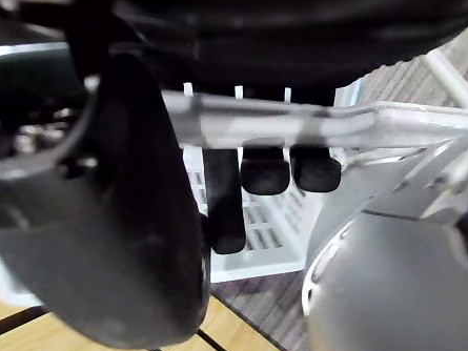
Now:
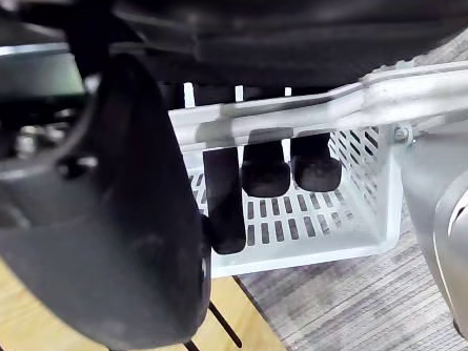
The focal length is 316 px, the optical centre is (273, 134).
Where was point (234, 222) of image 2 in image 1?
on the gripper
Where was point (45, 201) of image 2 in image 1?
on the gripper
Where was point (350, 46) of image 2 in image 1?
on the gripper
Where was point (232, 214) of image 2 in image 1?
on the gripper
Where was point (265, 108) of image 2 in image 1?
moved
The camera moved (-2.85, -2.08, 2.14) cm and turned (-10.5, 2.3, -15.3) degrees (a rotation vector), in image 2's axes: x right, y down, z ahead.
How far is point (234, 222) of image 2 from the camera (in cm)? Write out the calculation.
In image 1: it moves with the camera, so can't triangulate
Estimated depth ≈ 10.6 cm
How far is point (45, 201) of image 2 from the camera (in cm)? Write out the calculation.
In image 1: it moves with the camera, so can't triangulate
Estimated depth ≈ 4.3 cm
